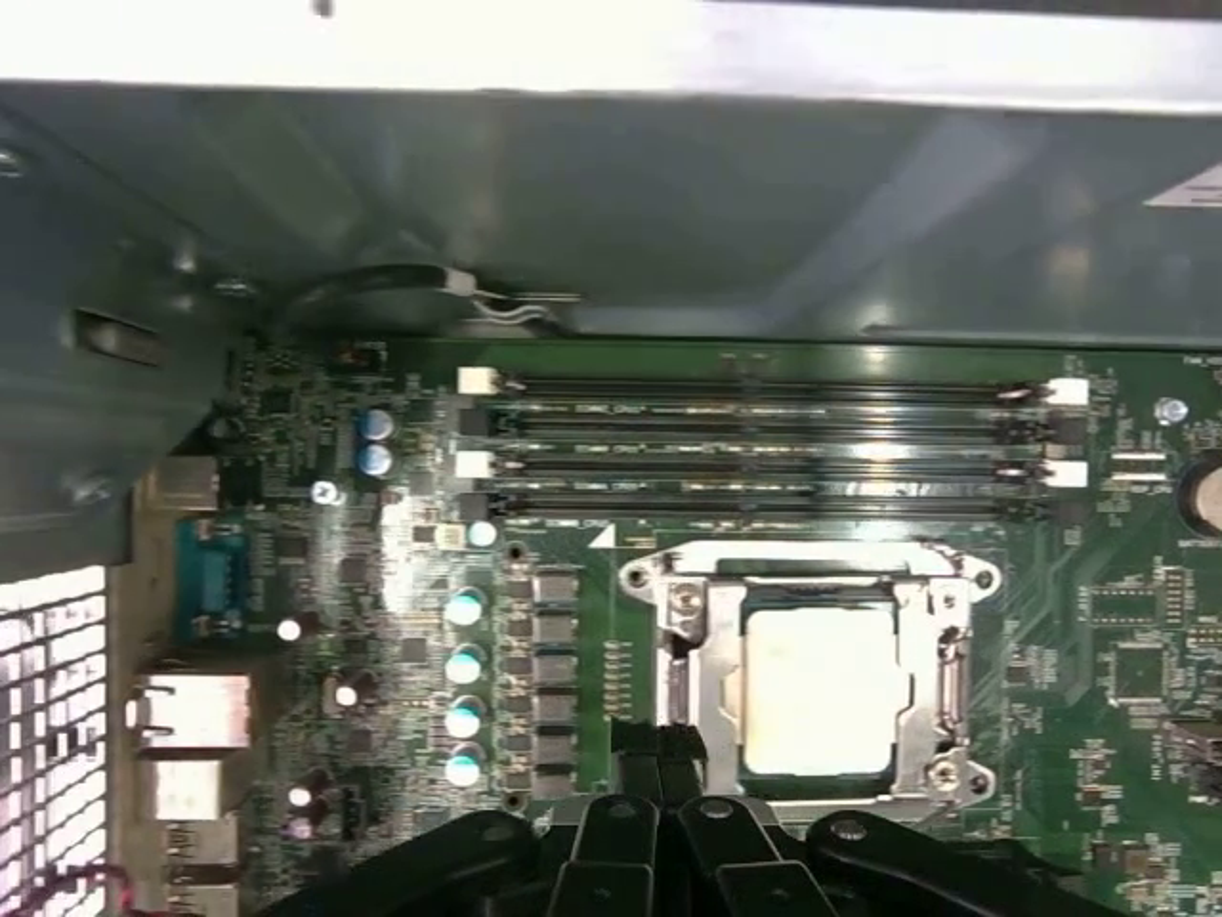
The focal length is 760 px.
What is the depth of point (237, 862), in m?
0.186
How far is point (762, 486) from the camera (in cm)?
20.3
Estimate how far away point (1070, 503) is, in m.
0.190
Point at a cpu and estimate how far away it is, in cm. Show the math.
Position in the image: (821, 688)
Opposite edges: (823, 606), (823, 774)
Size in pixels = 774 - 606 = 168 px
Physical size ≈ 4.5 cm
Depth = focal length · physical size / size in pixels = 760 · 4.5 / 168 = 20.4 cm
